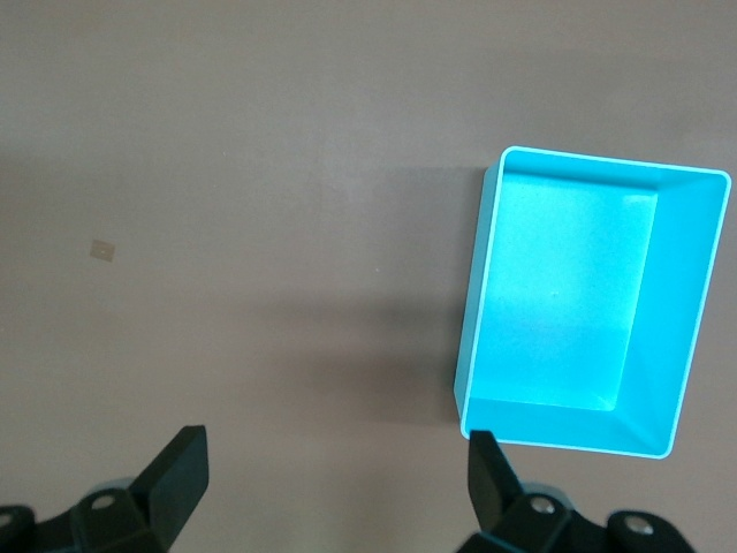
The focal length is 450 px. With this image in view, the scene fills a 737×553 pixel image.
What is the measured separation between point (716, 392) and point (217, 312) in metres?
0.65

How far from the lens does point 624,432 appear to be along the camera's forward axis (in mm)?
531

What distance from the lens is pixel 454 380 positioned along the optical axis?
1.896ft

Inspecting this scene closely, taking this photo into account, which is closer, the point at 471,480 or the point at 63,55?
the point at 471,480

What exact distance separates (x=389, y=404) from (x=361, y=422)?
4.5cm

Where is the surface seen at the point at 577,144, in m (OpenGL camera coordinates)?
(0.249, 0.162, -0.536)

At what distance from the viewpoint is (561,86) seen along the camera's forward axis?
1.728ft

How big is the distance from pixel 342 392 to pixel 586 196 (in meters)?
0.39

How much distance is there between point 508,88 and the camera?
0.53 metres

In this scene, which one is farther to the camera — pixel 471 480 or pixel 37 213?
pixel 37 213

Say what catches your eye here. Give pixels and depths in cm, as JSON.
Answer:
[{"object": "bin", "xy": [564, 301], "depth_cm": 56.4}]

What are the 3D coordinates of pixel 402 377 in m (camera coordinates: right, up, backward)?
(0.040, -0.128, -0.578)

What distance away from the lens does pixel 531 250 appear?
1.821ft

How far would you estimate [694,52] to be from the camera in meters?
0.52

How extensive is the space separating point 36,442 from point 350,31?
0.67 meters

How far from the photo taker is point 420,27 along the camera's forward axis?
51.9cm

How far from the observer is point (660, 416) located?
50.0 centimetres

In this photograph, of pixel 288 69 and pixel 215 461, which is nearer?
pixel 288 69
